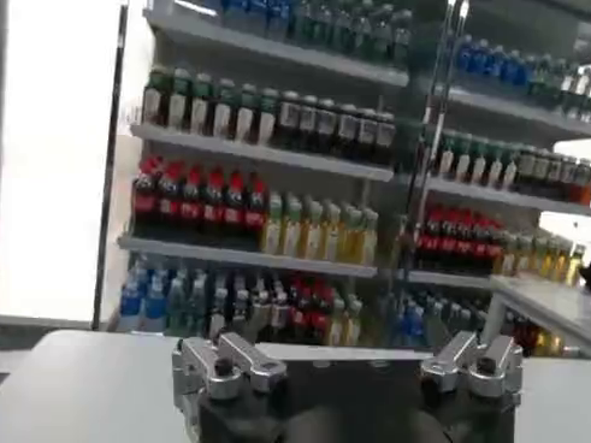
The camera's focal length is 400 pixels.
Operator: So how far away from us is point (389, 21) in this picture in m?
Robot: 1.38 meters
Operator: From this vantage point, how far off is point (272, 99) in m?
Robot: 1.36 meters
Operator: how far point (113, 299) from point (389, 21)
I need it in m.
Robot: 1.33 meters
